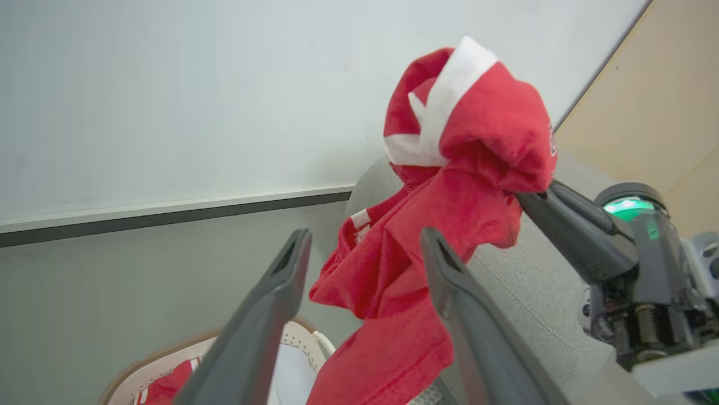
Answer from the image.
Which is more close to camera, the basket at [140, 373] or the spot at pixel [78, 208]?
The basket at [140, 373]
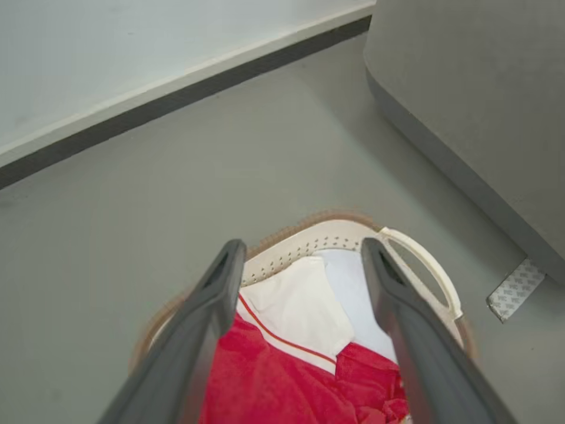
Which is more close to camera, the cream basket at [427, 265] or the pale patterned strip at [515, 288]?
The cream basket
